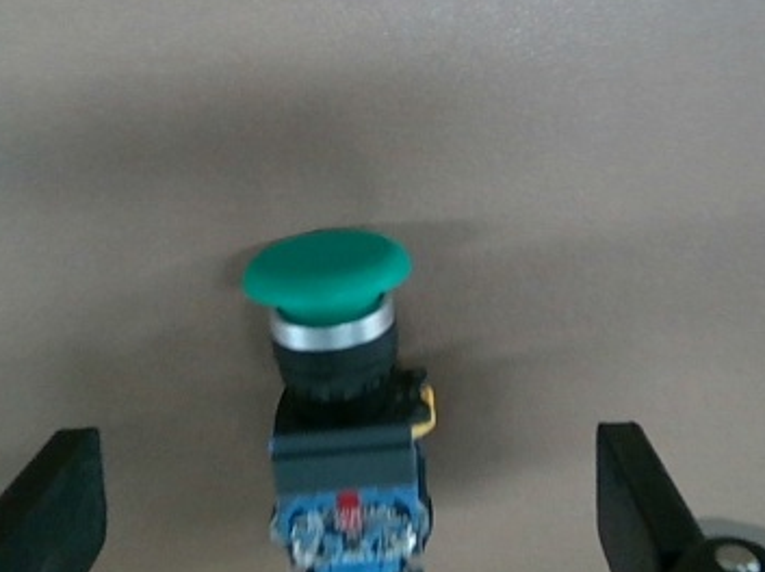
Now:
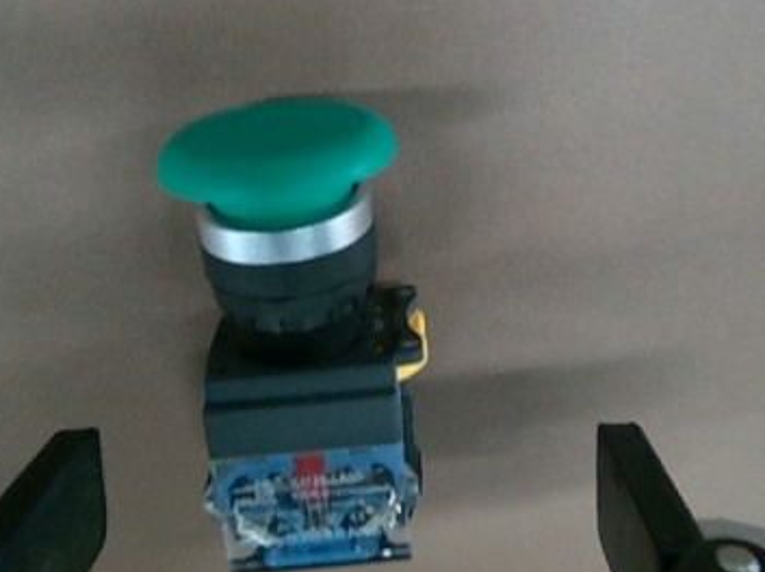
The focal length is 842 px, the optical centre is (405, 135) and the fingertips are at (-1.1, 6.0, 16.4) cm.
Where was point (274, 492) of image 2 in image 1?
[321, 523]
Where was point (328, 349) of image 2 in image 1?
[362, 414]
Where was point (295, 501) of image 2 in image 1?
[337, 530]
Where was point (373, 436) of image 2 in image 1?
[395, 479]
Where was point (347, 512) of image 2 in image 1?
[376, 539]
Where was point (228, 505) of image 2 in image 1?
[288, 533]
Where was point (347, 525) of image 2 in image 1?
[376, 550]
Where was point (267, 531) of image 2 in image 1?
[316, 555]
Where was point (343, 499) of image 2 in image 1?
[372, 528]
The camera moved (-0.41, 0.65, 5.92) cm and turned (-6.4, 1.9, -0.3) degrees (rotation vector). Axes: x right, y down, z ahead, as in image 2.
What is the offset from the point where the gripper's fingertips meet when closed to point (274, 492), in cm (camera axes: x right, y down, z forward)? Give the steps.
Same point in image 1: (321, 523)
Lens distortion: small
Corrected for the turn = (321, 523) rotated by (6.4, -1.9, 0.3) degrees = (295, 415)
Shift in y = 415 - 492 = -77 px
Pixels from centre = 415 - 135 = 280 px
Depth = (focal length * move down - pixels from centre * move ahead) / shift = (842 * 0.65 - 280 * 5.92) / (-77) = (547.3 - 1657.6) / (-77) = -1110.3 / (-77) = 14.4 cm
Right of the camera = (x - centre x) * depth / focal length = (274 - 405) * 14.4 / 842 = -2.2 cm
Down from the camera = (y - centre y) * depth / focal length = (492 - 135) * 14.4 / 842 = 6.1 cm
From the fingertips = (right, down, depth) - fingertips = (-2.2, 6.1, 14.4) - (-1.1, 6.0, 16.4) = (-1.1, 0.1, -2.0) cm
Between the fingers? yes
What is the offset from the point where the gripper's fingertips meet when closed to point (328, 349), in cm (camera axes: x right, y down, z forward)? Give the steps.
Same point in image 1: (362, 414)
Lens distortion: small
Corrected for the turn = (362, 414) rotated by (6.4, -1.9, 0.3) degrees = (334, 313)
Shift in y = 313 - 349 = -36 px
Pixels from centre = 313 - 135 = 178 px
Depth = (focal length * move down - pixels from centre * move ahead) / shift = (842 * 0.65 - 178 * 5.92) / (-36) = (547.3 - 1053.76) / (-36) = -506.46 / (-36) = 14.1 cm
Right of the camera = (x - centre x) * depth / focal length = (328 - 405) * 14.1 / 842 = -1.3 cm
Down from the camera = (y - centre y) * depth / focal length = (349 - 135) * 14.1 / 842 = 3.6 cm
From the fingertips = (right, down, depth) - fingertips = (-1.3, 3.6, 14.1) - (-1.1, 6.0, 16.4) = (-0.2, -2.4, -2.3) cm
Between the fingers? no
